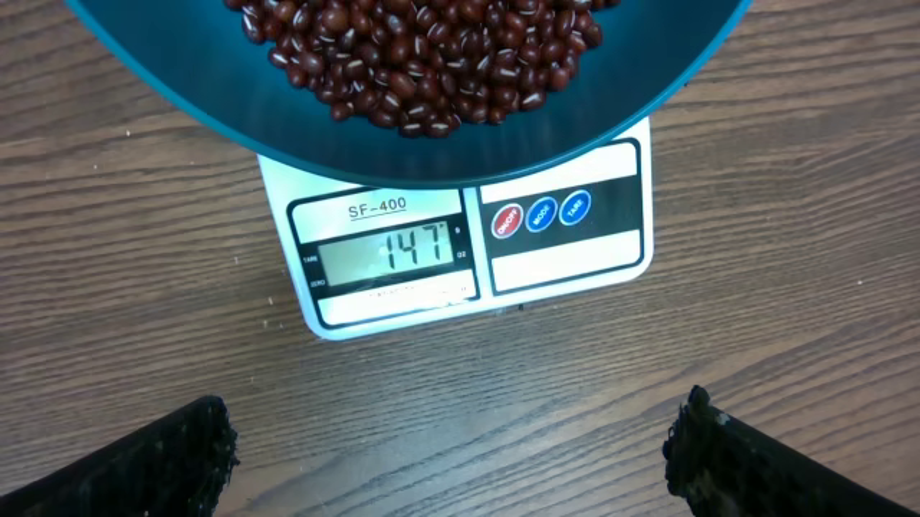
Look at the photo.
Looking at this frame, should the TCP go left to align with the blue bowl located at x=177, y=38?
yes
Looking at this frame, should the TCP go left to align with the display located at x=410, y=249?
yes
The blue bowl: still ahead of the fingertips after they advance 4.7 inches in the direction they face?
no
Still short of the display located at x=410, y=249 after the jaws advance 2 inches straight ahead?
yes
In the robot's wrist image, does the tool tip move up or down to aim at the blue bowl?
Shift up, then it points at the blue bowl.
